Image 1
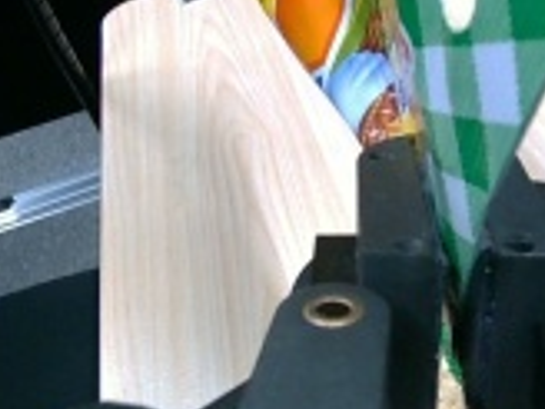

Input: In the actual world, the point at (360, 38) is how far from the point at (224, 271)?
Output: 16.8 cm
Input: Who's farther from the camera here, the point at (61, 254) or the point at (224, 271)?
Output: the point at (61, 254)
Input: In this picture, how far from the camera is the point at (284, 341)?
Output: 6.9 cm
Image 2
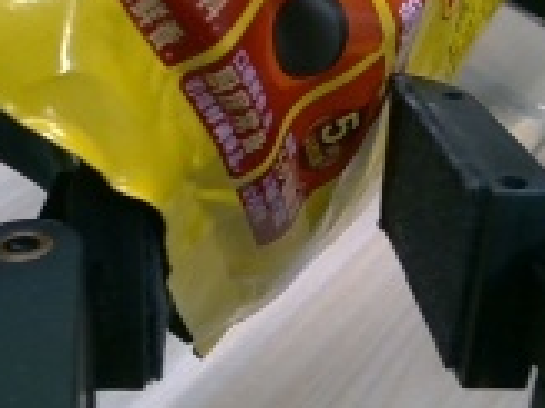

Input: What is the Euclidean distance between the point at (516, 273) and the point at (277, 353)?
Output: 12.3 cm
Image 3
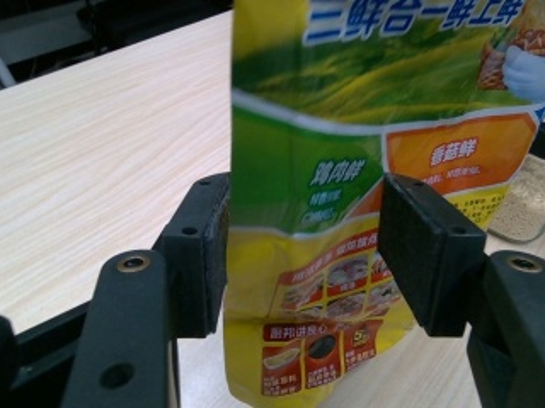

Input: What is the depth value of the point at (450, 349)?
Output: 18.8 cm
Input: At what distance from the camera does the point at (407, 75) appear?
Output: 9.4 cm
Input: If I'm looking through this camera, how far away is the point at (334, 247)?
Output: 9.9 cm
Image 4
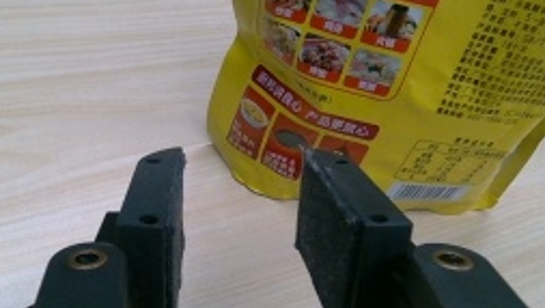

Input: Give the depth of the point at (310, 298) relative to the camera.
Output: 16.9 cm
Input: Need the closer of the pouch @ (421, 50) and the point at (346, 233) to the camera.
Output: the point at (346, 233)
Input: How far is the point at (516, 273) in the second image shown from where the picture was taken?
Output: 8.3 cm
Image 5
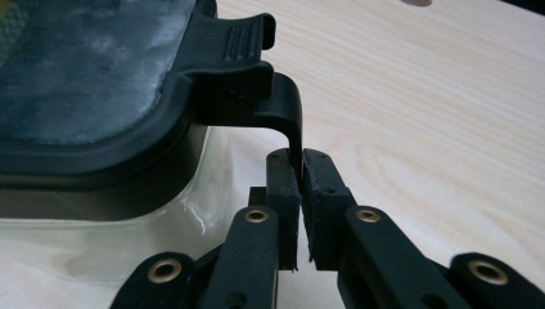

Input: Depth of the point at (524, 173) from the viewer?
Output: 18.6 cm
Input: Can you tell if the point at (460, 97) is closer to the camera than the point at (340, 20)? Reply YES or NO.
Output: YES
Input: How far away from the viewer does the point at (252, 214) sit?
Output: 7.2 cm
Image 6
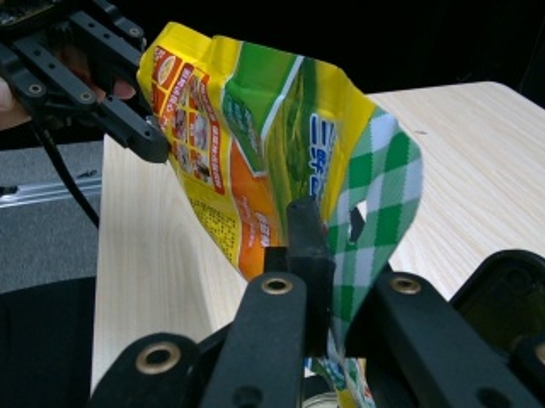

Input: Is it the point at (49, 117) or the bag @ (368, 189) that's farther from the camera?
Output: the point at (49, 117)
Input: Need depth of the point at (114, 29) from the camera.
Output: 21.9 cm
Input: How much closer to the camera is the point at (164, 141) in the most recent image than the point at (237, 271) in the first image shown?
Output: 10.2 cm
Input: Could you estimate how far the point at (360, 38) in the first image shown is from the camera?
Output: 14.7 cm
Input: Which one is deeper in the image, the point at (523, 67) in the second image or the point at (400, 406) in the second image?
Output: the point at (523, 67) in the second image
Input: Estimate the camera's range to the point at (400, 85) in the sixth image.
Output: 148.0 cm
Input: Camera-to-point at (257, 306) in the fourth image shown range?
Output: 16.1 cm
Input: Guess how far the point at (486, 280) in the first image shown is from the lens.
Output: 7.7 cm
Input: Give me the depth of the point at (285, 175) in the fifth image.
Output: 8.8 cm
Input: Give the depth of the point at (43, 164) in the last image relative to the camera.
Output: 133.9 cm
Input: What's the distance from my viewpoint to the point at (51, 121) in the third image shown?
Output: 37.3 cm
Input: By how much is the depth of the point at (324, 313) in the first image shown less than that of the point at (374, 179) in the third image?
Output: 2.1 cm
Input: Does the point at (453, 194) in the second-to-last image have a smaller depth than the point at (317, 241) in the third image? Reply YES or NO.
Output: NO
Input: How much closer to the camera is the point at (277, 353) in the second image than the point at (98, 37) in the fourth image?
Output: 5.0 cm
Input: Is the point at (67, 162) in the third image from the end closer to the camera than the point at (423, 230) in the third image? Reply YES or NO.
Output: NO
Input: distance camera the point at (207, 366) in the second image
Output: 19.0 cm
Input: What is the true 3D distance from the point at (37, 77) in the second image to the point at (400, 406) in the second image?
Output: 15.0 cm
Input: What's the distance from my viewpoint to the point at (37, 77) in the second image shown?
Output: 7.8 cm
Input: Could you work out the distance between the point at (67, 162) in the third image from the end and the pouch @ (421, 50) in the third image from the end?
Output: 13.7 cm
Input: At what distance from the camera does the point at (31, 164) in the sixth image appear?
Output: 133.7 cm
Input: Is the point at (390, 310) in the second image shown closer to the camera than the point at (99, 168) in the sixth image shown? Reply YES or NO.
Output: YES
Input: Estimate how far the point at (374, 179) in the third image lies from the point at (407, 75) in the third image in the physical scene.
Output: 2.8 cm
